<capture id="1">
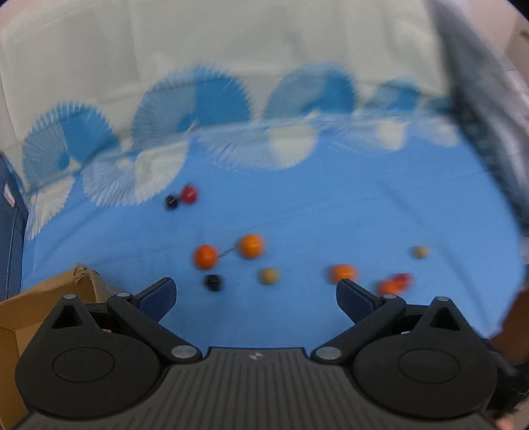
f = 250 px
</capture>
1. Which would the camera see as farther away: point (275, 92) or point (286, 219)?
point (275, 92)
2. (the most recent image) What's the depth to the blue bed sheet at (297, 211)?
44 cm
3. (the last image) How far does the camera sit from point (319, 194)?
46 cm
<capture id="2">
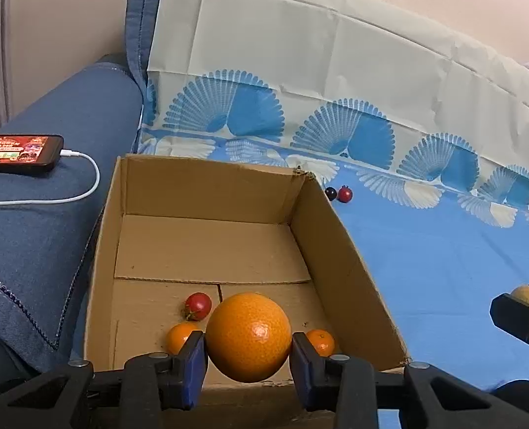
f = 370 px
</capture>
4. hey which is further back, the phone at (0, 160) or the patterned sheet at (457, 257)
the patterned sheet
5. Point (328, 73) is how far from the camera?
81 cm
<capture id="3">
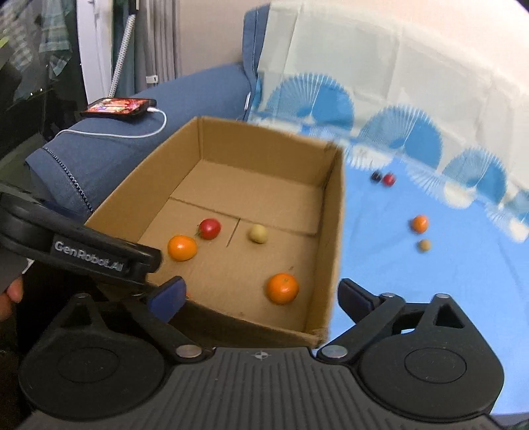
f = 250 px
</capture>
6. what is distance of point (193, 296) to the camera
30 cm
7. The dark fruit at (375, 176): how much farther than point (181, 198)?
14 cm
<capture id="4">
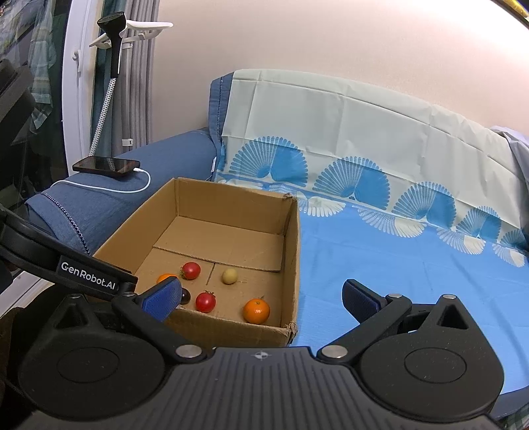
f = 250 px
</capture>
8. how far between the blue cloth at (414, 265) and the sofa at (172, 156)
71 cm
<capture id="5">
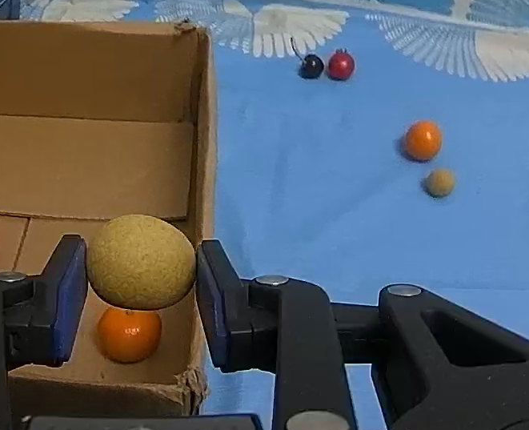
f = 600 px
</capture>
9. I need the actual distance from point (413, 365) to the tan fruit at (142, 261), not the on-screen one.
7 cm
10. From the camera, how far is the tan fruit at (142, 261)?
14 cm
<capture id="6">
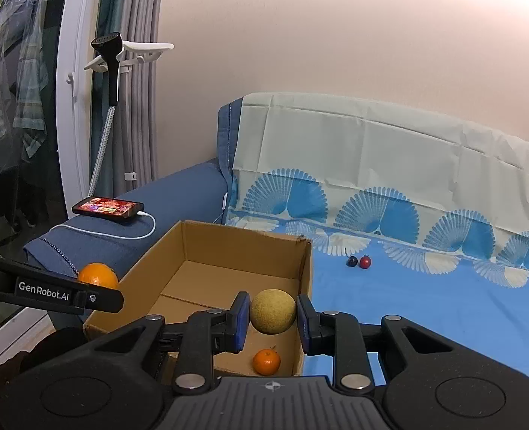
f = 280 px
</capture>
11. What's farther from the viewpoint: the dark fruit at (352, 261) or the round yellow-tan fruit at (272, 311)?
the dark fruit
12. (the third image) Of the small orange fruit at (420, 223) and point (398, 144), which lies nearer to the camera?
the small orange fruit at (420, 223)
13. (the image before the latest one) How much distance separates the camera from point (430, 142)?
57 cm
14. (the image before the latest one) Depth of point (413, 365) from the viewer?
8 cm
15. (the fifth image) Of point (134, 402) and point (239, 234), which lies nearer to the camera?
point (134, 402)
